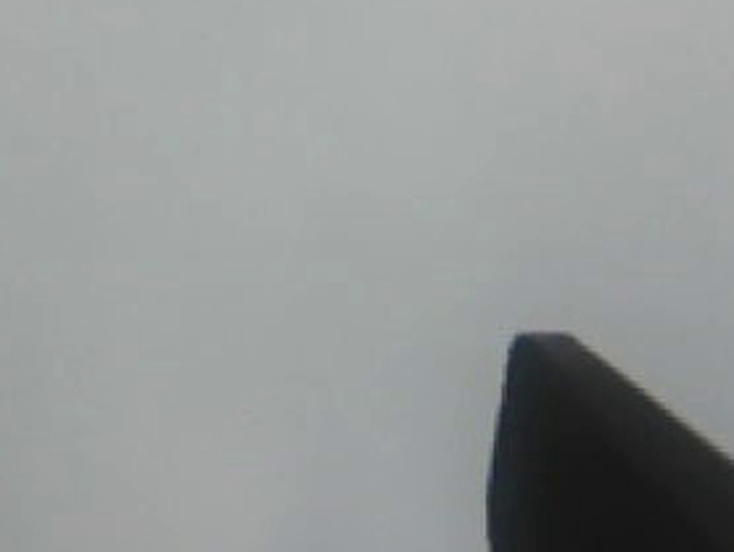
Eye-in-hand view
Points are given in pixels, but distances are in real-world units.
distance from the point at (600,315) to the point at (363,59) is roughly 10.4 centimetres
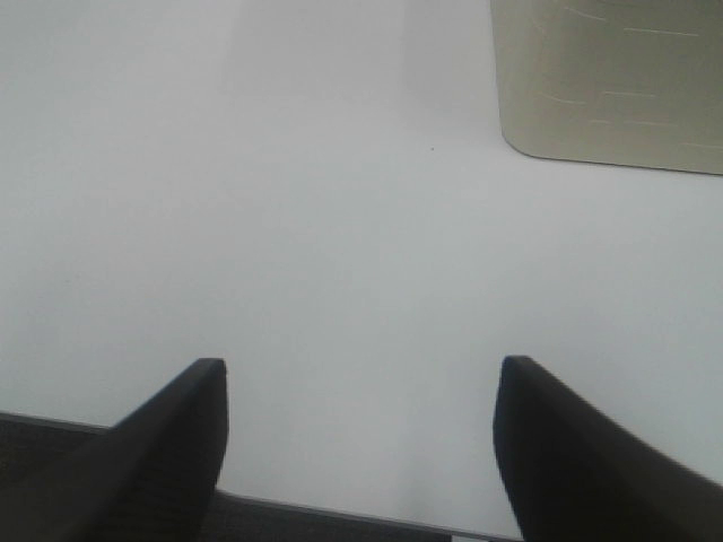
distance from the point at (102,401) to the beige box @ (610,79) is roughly 38.3 centimetres
